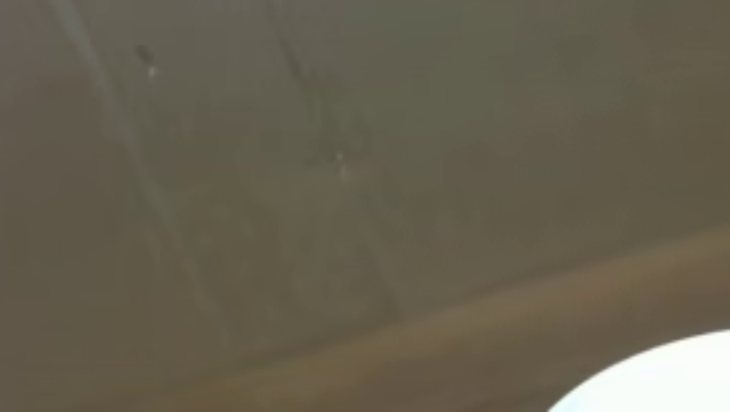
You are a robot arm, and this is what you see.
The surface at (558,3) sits 55.5 centimetres from the camera.
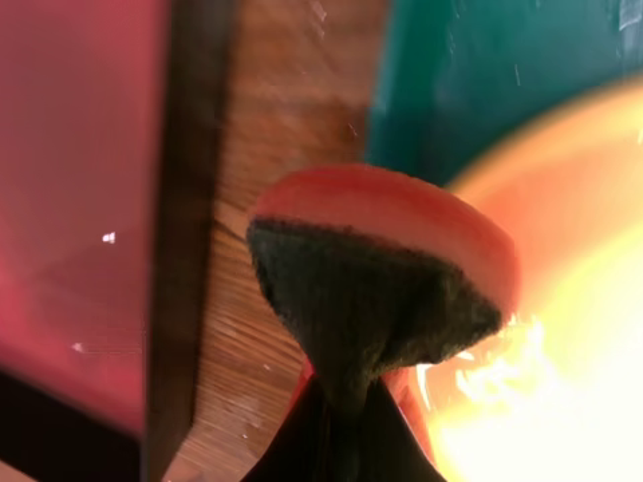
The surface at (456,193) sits 12.8 centimetres from the camera.
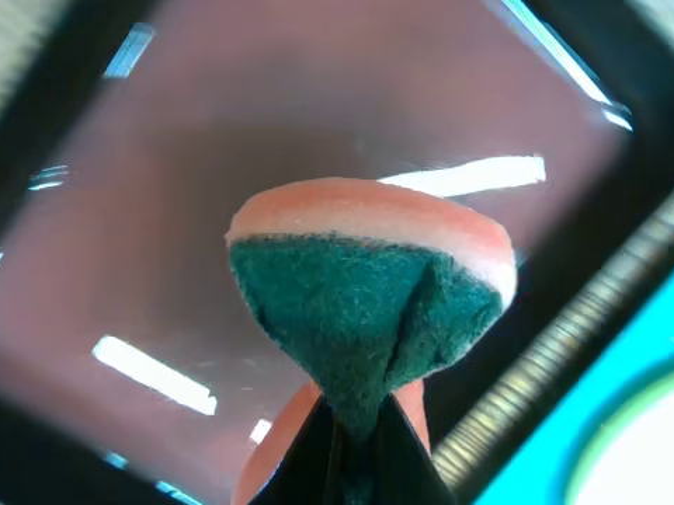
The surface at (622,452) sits 22.2 centimetres from the camera.
